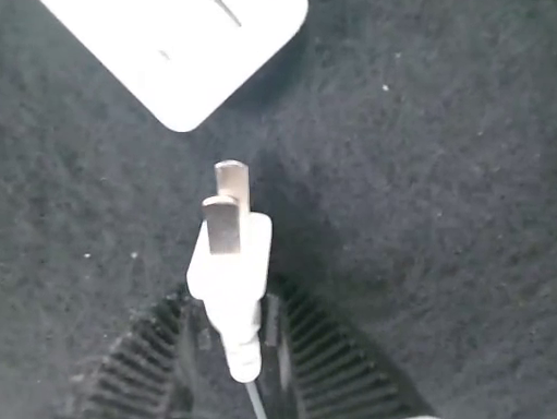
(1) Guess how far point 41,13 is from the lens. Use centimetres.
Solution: 9.5 cm.
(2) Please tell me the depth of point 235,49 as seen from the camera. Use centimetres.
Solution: 7.7 cm.
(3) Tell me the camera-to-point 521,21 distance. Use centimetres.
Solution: 9.3 cm.
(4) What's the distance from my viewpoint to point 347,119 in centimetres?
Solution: 10.2 cm.
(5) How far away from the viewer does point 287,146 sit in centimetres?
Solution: 10.5 cm.
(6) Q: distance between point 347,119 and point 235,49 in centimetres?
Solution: 3.3 cm.
